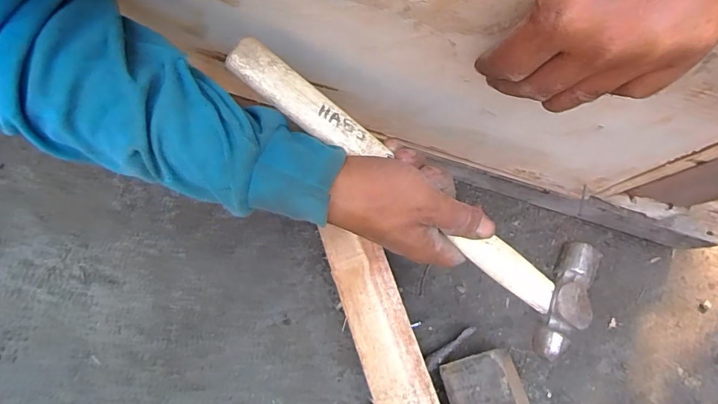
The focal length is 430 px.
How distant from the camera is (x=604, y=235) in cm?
49.4

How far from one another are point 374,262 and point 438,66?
8.66 inches

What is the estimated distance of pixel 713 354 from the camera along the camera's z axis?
1.543 ft

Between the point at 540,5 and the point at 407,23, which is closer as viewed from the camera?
the point at 540,5

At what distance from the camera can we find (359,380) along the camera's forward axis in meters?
0.468

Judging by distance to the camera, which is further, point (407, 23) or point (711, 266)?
point (711, 266)

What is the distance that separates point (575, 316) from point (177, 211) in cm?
42.8

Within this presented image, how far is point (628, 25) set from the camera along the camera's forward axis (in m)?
0.177

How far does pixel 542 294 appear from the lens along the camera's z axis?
325 millimetres

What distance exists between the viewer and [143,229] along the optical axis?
50.6 centimetres

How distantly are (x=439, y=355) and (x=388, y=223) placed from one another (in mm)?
246

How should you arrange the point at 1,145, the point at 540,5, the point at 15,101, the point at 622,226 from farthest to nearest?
the point at 1,145, the point at 622,226, the point at 15,101, the point at 540,5

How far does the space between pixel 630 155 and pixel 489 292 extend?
22.3cm

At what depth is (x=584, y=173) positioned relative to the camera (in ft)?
1.219

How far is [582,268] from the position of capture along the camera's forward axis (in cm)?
33.7

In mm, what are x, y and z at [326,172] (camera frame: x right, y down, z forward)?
(-20, -18, 262)

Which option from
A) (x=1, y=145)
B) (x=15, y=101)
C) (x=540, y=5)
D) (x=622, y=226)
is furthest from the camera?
(x=1, y=145)

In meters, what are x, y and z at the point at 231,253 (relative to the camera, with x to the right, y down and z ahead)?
(-0.148, 0.059, 0.499)

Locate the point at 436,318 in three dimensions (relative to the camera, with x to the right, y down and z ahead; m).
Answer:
(0.086, 0.129, 0.478)

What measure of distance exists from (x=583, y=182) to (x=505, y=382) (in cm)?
19.9

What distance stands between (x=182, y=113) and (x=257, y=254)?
270mm

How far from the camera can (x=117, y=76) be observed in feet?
0.809

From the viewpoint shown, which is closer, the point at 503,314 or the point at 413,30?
the point at 413,30
